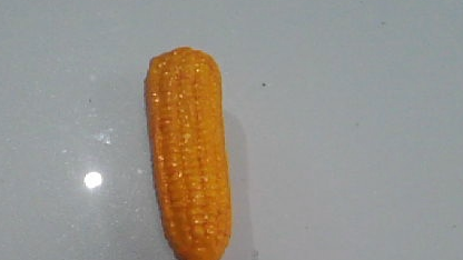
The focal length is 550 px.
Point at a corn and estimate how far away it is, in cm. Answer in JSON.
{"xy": [183, 81], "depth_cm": 30.2}
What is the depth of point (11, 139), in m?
0.346
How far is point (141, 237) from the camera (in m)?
0.309
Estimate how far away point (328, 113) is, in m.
0.337
